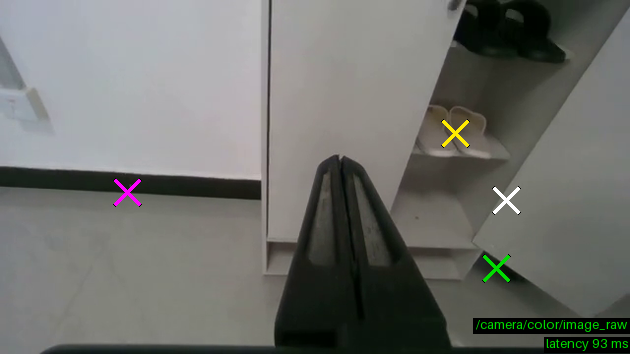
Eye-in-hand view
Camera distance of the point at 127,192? ~0.819 m
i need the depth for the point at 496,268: ~0.793 m
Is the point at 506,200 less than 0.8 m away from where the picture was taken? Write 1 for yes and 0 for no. 1
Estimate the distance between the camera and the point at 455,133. ~0.609 m
